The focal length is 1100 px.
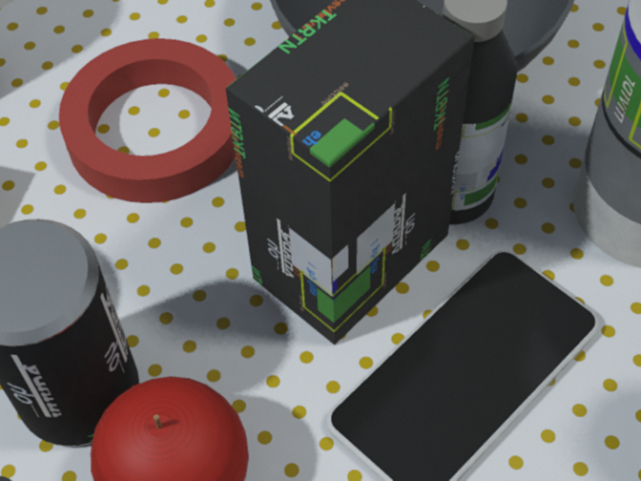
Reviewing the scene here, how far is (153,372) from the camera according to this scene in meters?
0.596

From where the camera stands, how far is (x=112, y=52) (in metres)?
0.692

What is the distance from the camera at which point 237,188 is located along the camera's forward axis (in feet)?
2.172

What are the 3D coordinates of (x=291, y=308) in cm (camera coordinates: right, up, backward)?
(-1.6, -3.8, -61.3)

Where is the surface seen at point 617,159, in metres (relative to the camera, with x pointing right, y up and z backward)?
(0.154, 0.042, -0.571)

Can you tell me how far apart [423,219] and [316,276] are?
7.4cm

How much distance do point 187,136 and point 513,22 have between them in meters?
0.222

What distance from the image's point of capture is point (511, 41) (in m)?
0.702

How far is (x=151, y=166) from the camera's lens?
2.108 feet

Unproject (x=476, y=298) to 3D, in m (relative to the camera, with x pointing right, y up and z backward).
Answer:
(0.086, -0.032, -0.607)

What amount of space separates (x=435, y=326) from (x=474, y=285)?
1.36 inches

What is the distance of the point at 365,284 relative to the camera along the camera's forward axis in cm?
58.3

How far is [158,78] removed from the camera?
704 mm

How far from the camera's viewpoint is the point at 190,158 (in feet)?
2.116

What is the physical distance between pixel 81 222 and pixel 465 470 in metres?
0.267

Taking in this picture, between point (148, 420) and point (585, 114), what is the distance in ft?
1.130

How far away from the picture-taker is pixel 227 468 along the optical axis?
51.0 centimetres
